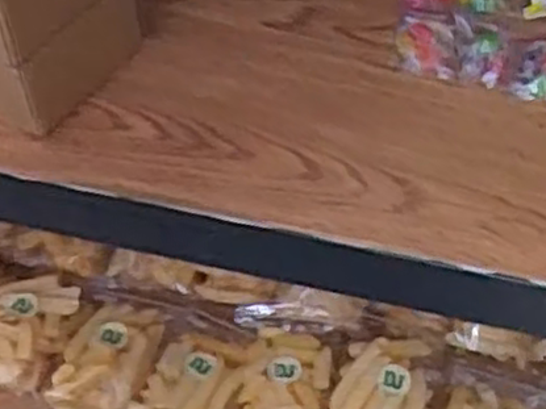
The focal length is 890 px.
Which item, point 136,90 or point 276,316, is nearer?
point 136,90

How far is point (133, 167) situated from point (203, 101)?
7.0 cm

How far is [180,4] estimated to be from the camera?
2.194 feet

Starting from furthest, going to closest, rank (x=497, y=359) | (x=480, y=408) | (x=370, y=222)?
(x=497, y=359)
(x=480, y=408)
(x=370, y=222)

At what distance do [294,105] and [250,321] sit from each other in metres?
0.31

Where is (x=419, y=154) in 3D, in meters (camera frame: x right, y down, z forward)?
(0.092, -0.032, 0.557)

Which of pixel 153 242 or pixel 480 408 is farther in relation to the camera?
pixel 480 408

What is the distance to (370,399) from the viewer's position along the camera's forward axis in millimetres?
770

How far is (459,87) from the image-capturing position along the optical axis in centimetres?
59.2

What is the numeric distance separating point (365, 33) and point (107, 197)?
0.725ft

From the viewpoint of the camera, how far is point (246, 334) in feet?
2.79

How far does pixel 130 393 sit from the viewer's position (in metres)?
0.82

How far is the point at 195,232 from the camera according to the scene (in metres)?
0.55

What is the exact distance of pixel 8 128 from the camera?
23.08 inches

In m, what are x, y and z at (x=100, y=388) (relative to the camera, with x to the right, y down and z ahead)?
(-0.154, 0.166, 0.825)

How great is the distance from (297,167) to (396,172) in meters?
0.06

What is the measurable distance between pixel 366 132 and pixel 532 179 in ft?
0.36

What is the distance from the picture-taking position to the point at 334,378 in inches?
31.61

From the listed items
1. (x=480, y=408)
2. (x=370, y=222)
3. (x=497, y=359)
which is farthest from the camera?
(x=497, y=359)

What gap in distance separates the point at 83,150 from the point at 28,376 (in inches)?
13.95

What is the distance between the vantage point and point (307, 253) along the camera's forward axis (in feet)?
1.76

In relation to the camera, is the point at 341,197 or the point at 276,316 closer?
the point at 341,197

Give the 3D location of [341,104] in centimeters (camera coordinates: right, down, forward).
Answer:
(4.6, -6.7, 59.7)
